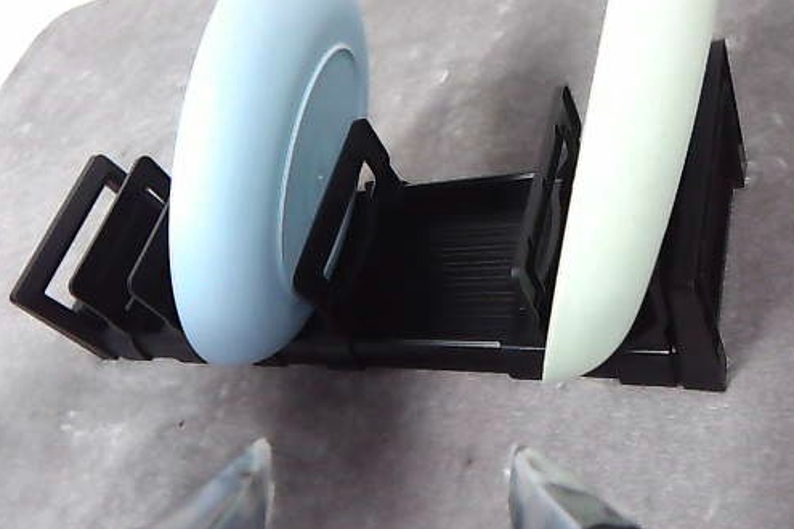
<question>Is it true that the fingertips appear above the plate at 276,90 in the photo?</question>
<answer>no</answer>
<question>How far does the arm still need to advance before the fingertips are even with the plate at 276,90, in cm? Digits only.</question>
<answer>16.4</answer>
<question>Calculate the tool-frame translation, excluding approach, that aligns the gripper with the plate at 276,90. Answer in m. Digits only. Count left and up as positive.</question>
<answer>(0.042, 0.058)</answer>
